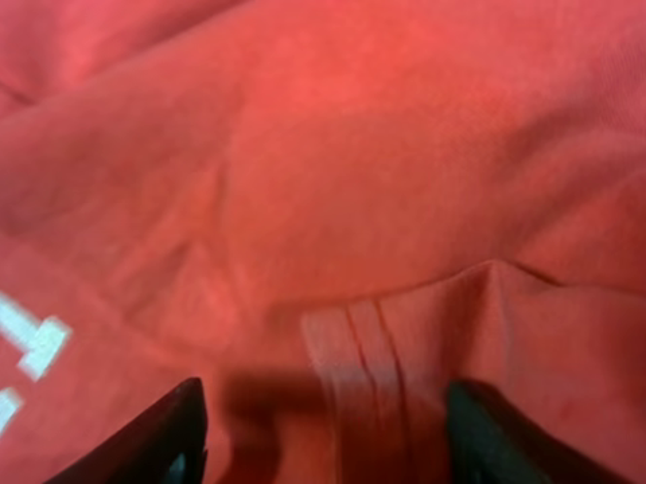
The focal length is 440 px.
- the spot at pixel (502, 354) depth (from camera): 0.094m
- the spot at pixel (11, 461)–the spot at pixel (502, 354) distance: 0.134m
- the stitched hem at (364, 356) camera distance: 0.099m
- the spot at pixel (229, 412) compared to the spot at pixel (34, 108), nearer: the spot at pixel (229, 412)
- the spot at pixel (214, 163) ↔ the stitched hem at (364, 356) distance: 0.062m
